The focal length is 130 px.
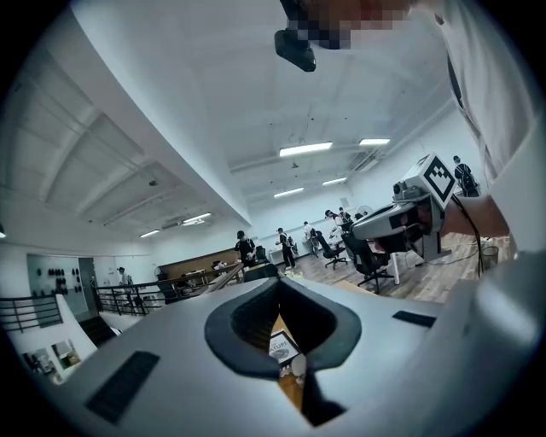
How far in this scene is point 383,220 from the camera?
0.143 meters

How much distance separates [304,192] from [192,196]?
431.8 centimetres

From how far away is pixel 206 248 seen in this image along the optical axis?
4.906m

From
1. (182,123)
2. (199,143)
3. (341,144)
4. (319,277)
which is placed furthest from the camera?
(341,144)

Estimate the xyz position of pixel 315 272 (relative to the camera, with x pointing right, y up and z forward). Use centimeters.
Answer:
(112.9, -156.2, 341.9)

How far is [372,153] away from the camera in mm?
3762

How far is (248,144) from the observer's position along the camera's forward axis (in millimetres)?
2830

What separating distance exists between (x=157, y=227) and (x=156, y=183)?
3754 mm

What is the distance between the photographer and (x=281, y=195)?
208.00 inches

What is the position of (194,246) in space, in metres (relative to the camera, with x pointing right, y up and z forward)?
(-3.436, -1.206, 4.873)

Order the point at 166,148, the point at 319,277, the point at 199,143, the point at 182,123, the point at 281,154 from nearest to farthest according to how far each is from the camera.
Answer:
the point at 166,148 → the point at 182,123 → the point at 199,143 → the point at 281,154 → the point at 319,277

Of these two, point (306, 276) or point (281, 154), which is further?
point (306, 276)

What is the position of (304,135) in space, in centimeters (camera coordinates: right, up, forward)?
(74.5, 214.6, 298.4)

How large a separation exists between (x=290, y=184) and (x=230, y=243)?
3.438 meters

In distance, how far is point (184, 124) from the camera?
3.374 feet

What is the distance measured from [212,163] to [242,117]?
3.799ft

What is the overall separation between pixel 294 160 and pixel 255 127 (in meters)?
1.692

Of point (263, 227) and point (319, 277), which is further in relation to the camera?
point (263, 227)

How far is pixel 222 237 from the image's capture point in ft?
16.461

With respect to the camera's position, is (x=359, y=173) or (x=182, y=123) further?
(x=359, y=173)

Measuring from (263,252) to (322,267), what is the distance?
7.929 ft

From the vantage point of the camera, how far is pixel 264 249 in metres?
5.157

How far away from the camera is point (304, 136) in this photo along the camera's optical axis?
3.067 meters
